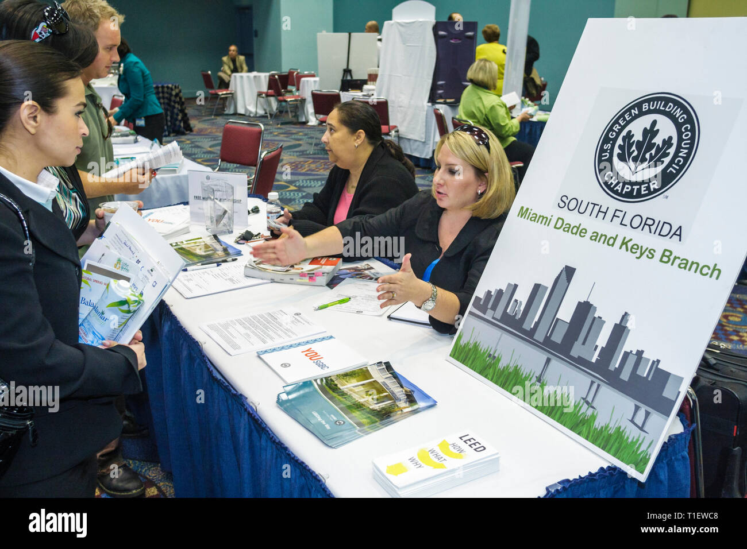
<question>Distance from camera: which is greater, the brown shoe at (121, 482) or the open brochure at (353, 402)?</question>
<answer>the brown shoe</answer>
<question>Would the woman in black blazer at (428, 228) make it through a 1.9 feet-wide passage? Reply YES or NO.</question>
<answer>YES</answer>
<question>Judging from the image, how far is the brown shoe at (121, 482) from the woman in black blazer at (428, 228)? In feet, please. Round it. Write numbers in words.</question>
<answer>four feet</answer>
